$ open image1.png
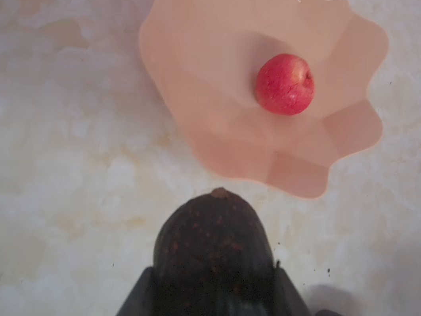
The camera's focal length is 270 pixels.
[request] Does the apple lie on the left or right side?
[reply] right
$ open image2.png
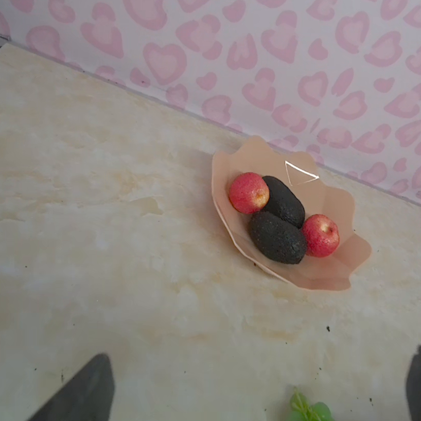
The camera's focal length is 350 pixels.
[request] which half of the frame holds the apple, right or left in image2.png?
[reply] right
